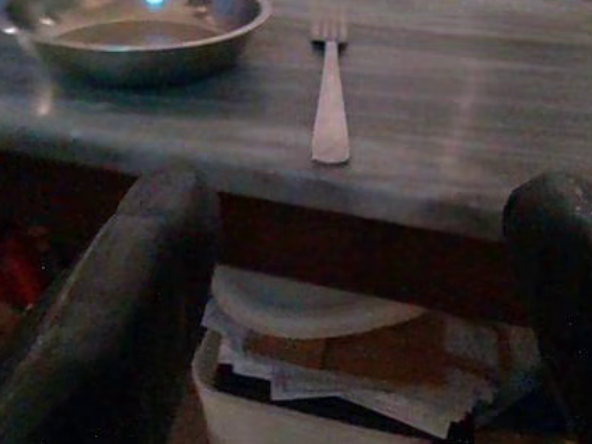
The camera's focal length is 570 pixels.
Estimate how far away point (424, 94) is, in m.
0.31
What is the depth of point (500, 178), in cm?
24.1
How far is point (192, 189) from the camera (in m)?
0.09
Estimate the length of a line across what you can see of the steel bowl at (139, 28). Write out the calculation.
True span ≈ 12.4 cm
Opposite edges: (0, 28), (255, 28)
Span in the image = 255 − 0 = 255 px
